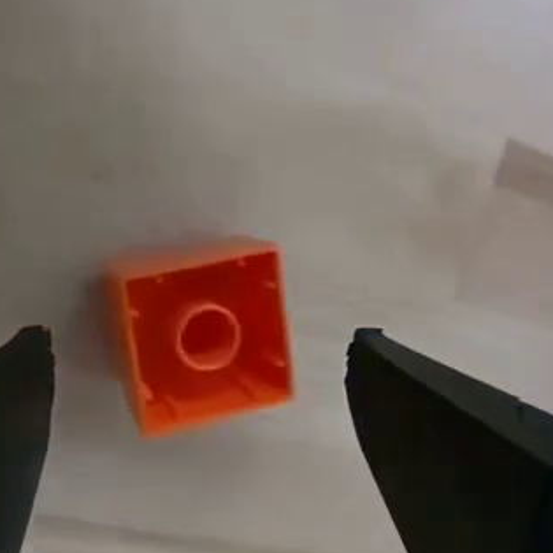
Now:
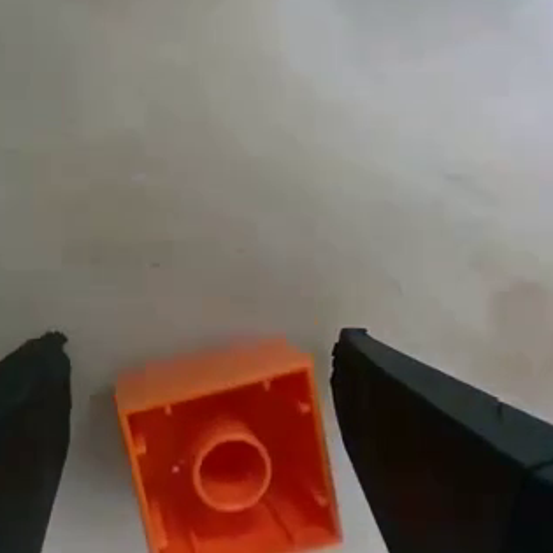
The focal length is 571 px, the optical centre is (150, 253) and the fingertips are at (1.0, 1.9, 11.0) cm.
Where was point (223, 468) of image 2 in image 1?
[200, 335]
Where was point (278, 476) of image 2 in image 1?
[245, 342]
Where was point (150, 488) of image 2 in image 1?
[140, 349]
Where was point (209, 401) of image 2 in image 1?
[192, 274]
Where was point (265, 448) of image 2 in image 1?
[236, 317]
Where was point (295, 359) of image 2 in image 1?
[262, 244]
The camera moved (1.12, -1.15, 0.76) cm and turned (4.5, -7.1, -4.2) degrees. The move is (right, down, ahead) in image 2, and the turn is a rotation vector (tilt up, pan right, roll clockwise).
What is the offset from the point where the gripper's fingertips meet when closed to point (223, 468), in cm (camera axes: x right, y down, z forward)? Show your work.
Same point in image 1: (200, 335)
Lens distortion: small
Corrected for the turn = (200, 335) rotated by (-4.5, 7.1, 4.2) degrees = (266, 390)
Disparity in y = 390 - 468 = -78 px
Pixels from centre = 390 - 253 = 137 px
Depth = (focal length * move down - pixels from centre * move ahead) / disparity = (571 * (-1.15) - 137 * 0.76) / (-78) = (-656.65 - 104.12) / (-78) = -760.77 / (-78) = 9.8 cm
Right of the camera = (x - centre x) * depth / focal length = (223 - 150) * 9.8 / 571 = 1.3 cm
Down from the camera = (y - centre y) * depth / focal length = (468 - 253) * 9.8 / 571 = 3.7 cm
From the fingertips = (right, down, depth) - fingertips = (1.3, 3.7, 9.8) - (1.0, 1.9, 11.0) = (0.3, 1.8, -1.2) cm
Between the fingers? maybe
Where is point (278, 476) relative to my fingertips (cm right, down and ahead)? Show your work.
Same point in image 1: (245, 342)
Lens distortion: small
Corrected for the turn = (245, 342) rotated by (-4.5, 7.1, 4.2) degrees = (313, 402)
Disparity in y = 402 - 476 = -74 px
Pixels from centre = 402 - 253 = 149 px
Depth = (focal length * move down - pixels from centre * move ahead) / disparity = (571 * (-1.15) - 149 * 0.76) / (-74) = (-656.65 - 113.24) / (-74) = -769.89 / (-74) = 10.4 cm
Right of the camera = (x - centre x) * depth / focal length = (278 - 150) * 10.4 / 571 = 2.3 cm
Down from the camera = (y - centre y) * depth / focal length = (476 - 253) * 10.4 / 571 = 4.1 cm
From the fingertips = (right, down, depth) - fingertips = (2.3, 4.1, 10.4) - (1.0, 1.9, 11.0) = (1.3, 2.2, -0.6) cm
Between the fingers? no
